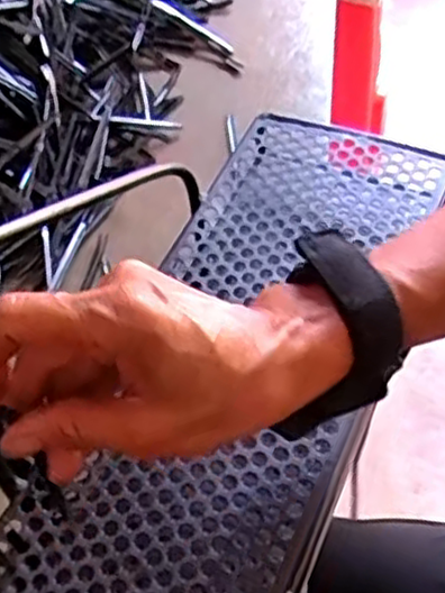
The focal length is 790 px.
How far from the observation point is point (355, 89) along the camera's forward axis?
46.33 inches

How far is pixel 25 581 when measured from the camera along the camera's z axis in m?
0.369

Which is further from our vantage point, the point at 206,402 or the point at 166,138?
the point at 166,138

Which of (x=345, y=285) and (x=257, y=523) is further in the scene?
(x=257, y=523)

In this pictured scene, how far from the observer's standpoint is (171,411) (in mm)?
283

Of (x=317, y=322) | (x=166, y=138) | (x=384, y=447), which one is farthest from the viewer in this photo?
(x=384, y=447)

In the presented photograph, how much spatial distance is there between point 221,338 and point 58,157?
0.380 metres

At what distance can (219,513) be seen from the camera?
38.1 centimetres

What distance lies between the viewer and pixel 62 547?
14.93 inches

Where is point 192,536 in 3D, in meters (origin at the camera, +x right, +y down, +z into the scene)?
(-0.014, 0.115, 0.377)

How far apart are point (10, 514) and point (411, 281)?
0.227 metres

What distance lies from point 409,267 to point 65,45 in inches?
18.14

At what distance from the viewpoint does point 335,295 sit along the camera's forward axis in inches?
12.32

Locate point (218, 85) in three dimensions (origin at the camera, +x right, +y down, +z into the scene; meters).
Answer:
(-0.003, -0.188, 0.703)

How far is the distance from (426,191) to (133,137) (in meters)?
0.260

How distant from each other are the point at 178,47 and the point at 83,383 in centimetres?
48.5

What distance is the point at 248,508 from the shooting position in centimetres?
38.1

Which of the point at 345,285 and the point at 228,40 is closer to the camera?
the point at 345,285

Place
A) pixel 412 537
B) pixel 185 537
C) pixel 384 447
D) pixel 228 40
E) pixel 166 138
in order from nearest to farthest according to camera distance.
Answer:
pixel 185 537, pixel 412 537, pixel 166 138, pixel 228 40, pixel 384 447

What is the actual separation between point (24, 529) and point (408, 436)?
2.611 ft

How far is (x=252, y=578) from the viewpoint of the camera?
362 millimetres

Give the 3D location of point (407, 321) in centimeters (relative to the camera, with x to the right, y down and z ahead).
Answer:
(7.6, 1.0, 31.9)

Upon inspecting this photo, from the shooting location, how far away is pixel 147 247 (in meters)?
0.610
